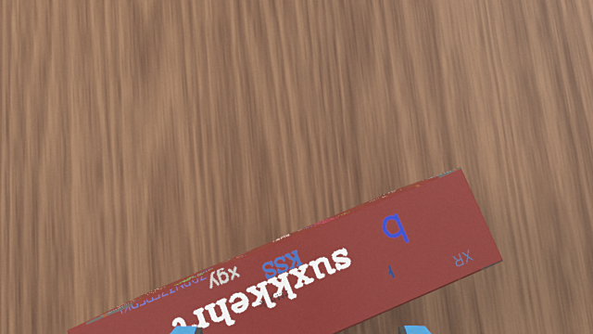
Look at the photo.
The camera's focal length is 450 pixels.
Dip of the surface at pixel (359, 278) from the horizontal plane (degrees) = 0
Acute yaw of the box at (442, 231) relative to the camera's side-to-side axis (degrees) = 22
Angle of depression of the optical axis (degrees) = 82
